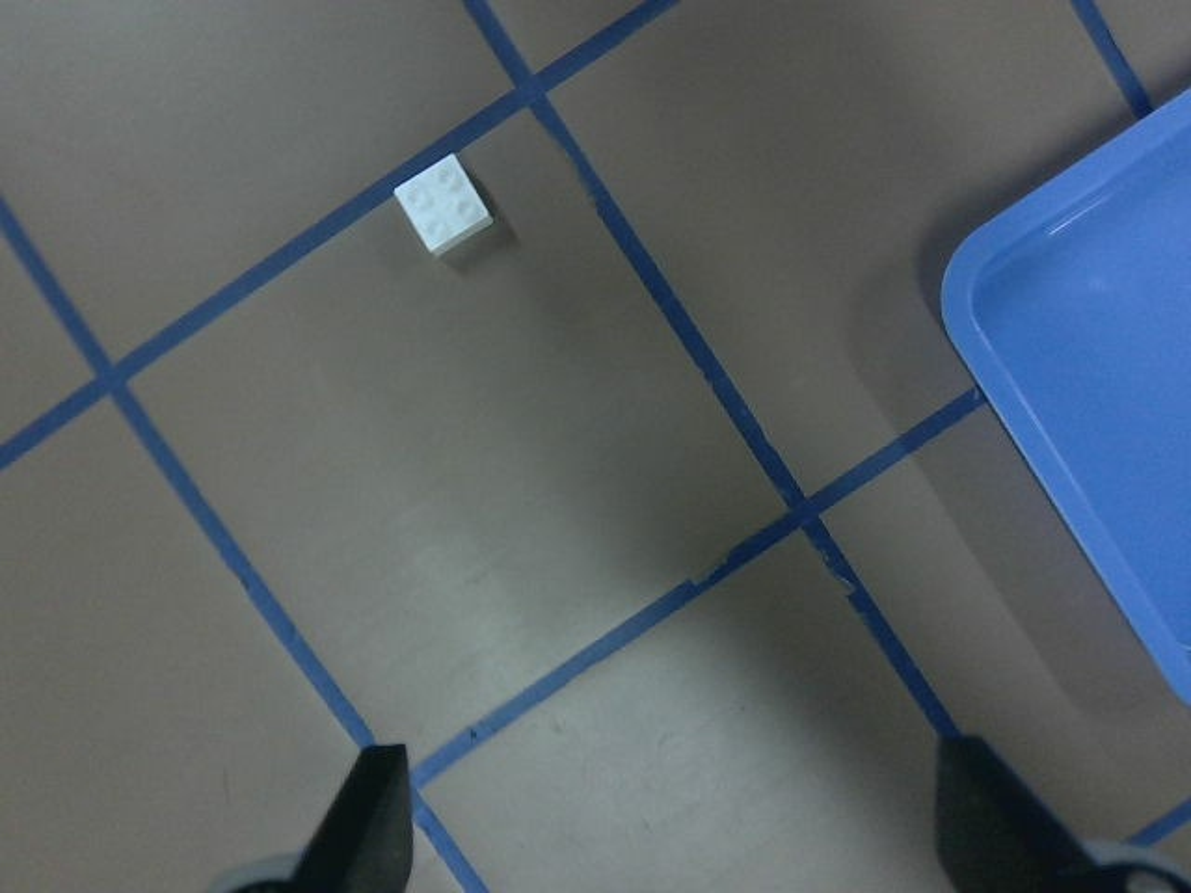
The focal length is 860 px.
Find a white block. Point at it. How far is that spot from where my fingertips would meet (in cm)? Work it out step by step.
Where the fingertips would meet: pixel (667, 759), depth ≈ 16.0 cm
White block: pixel (440, 199), depth ≈ 38.3 cm
Forward = object depth - fingertip depth = 38.3 - 16.0 = 22.3 cm
Right of the fingertips ≈ -8.4 cm
Down from the fingertips ≈ -16.8 cm
Straight-line distance = √(forward² + right² + down²) = √(22.3² + (-8.4)² + (-16.8)²) = 29.2 cm
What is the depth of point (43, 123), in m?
0.396
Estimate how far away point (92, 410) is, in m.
0.407
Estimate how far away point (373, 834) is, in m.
0.123
